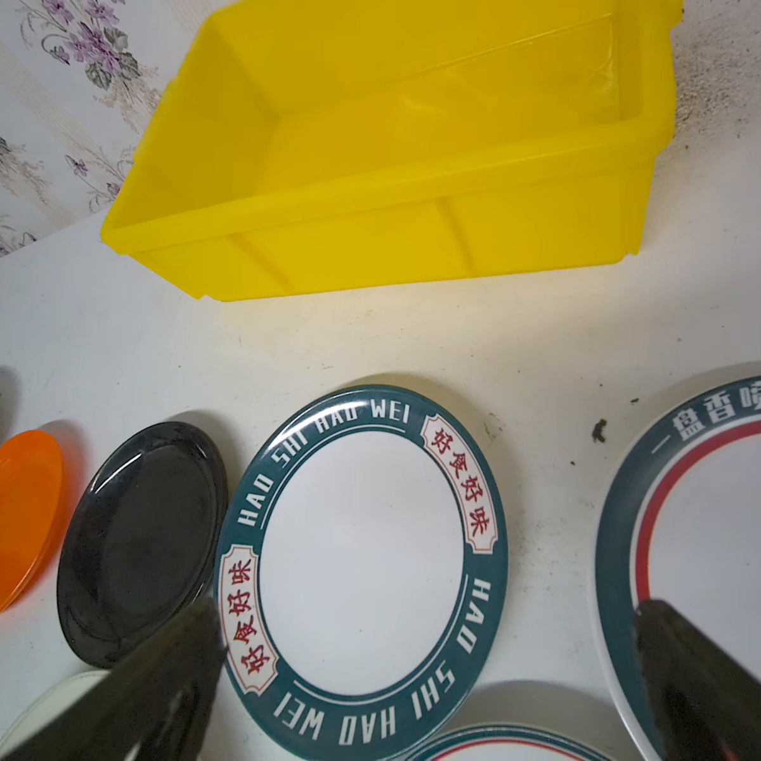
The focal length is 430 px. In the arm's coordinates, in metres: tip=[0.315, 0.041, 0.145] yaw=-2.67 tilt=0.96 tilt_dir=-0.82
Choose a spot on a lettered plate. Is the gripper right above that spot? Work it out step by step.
Lettered plate: pixel (367, 560)
Where the gripper would land: (520, 605)
Offset right in the picture: about -0.083 m
Offset up in the picture: about 0.021 m
Picture right, in the arm's axes = (cos(yaw), sin(yaw)) = (cos(-2.67), sin(-2.67)) = (-0.891, -0.454)
Picture up, in the arm's axes = (-sin(yaw), cos(yaw)) = (0.454, -0.891)
Move = offset right * picture right + offset up * picture up = -0.083 * (-0.891, -0.454) + 0.021 * (0.454, -0.891) = (0.083, 0.019) m
Goal = tip + move = (0.315, 0.041) + (0.083, 0.019) = (0.398, 0.060) m
Length of the move = sqrt(0.083^2 + 0.019^2) = 0.085 m
Lined up (within 0.02 m)? 0.085 >= 0.02, so no
